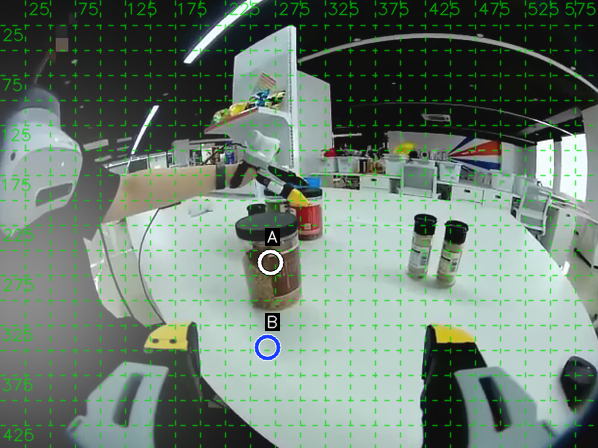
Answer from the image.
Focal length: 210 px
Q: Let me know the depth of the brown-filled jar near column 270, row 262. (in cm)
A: roughly 25.2 cm
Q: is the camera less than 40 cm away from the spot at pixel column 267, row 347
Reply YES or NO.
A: YES
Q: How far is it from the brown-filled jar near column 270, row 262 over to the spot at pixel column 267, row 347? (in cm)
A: roughly 10.7 cm
